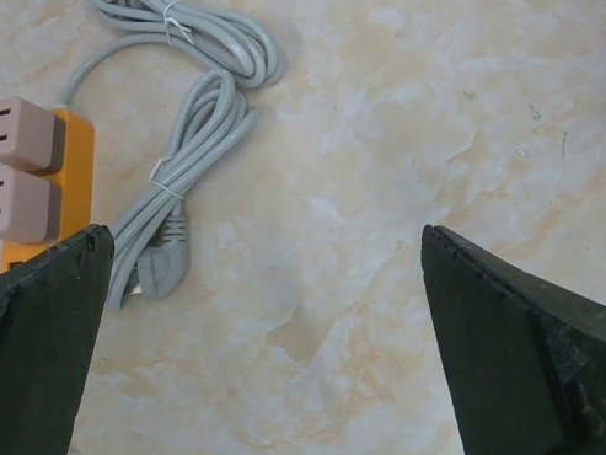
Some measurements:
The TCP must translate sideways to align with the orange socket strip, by 13.5 centimetres left.
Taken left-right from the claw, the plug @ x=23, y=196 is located 15.0 centimetres left.
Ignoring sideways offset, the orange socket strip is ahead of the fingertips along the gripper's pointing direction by 15.7 centimetres.
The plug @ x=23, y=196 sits 32.7 centimetres from the camera.
